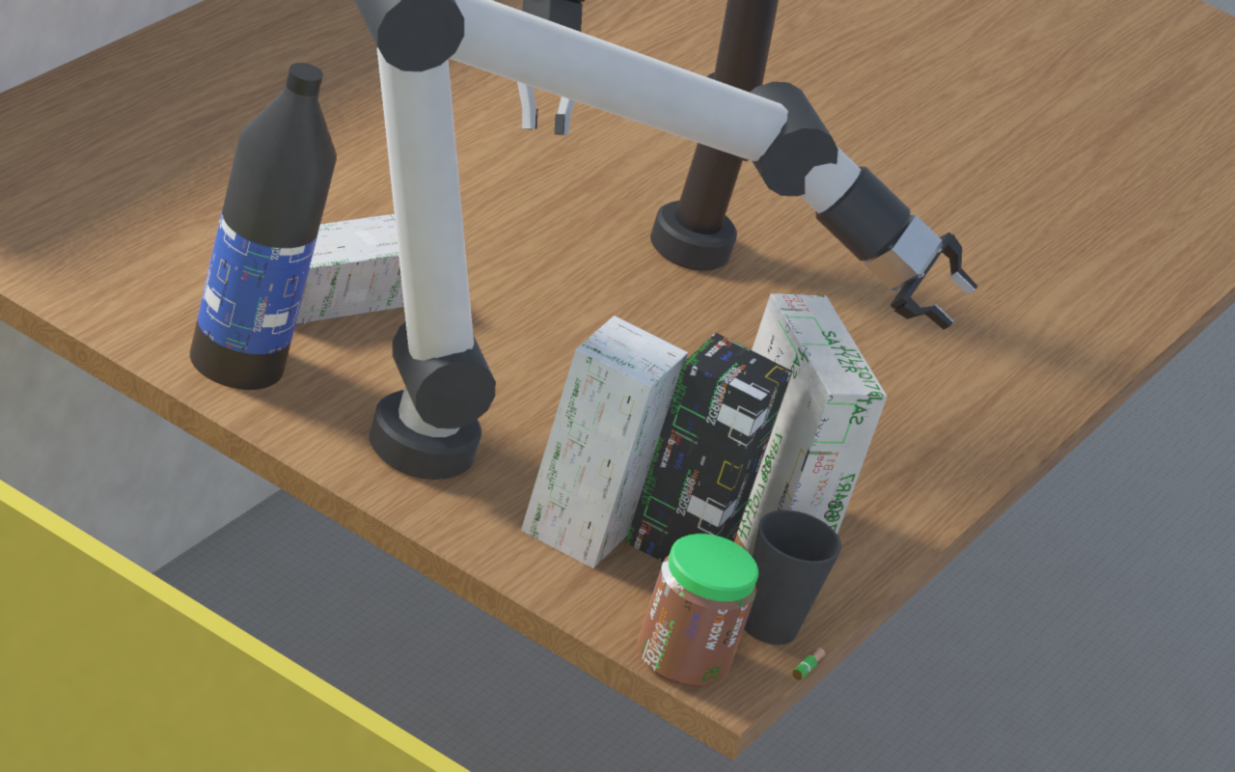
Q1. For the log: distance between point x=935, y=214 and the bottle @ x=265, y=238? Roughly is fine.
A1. 1.0 meters

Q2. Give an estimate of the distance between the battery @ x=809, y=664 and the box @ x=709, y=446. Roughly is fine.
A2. 0.2 meters

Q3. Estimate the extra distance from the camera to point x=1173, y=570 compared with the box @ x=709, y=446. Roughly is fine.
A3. 1.9 meters

